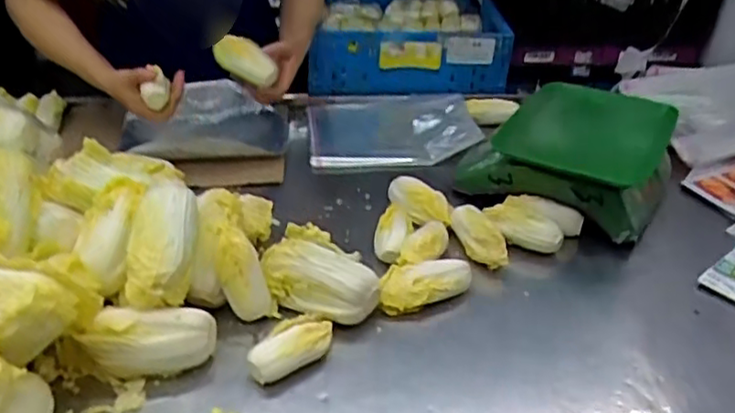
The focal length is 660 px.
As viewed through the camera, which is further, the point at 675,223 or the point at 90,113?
the point at 90,113

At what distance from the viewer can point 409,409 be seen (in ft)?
2.232

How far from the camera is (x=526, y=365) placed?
72.6 cm

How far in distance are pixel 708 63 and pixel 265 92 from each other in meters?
0.746

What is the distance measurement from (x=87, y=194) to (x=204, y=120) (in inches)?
17.95

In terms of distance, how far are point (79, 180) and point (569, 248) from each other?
2.165 feet

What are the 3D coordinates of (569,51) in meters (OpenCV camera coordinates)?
(0.345, -0.265, 1.122)

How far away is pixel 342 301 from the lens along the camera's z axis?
77.1 cm

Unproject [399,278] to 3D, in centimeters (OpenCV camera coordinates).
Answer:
(4.0, 8.9, 81.6)

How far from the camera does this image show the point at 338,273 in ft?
2.541

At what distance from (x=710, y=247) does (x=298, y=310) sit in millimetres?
567

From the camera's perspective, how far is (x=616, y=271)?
86.4 cm

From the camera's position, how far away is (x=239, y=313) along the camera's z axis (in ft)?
2.600

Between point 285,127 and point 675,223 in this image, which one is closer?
point 675,223

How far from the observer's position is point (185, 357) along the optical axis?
724 millimetres

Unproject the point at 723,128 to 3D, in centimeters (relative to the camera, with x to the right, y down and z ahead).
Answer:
(56.1, -12.3, 103.4)

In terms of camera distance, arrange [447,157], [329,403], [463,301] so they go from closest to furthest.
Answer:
[329,403], [463,301], [447,157]

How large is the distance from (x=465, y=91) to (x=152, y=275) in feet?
2.471

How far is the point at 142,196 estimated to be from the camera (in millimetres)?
809

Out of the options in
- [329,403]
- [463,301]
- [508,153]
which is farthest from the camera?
[508,153]

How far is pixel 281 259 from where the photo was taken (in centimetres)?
80.6

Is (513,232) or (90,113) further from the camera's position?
(90,113)

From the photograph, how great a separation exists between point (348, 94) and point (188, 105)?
32.3 cm
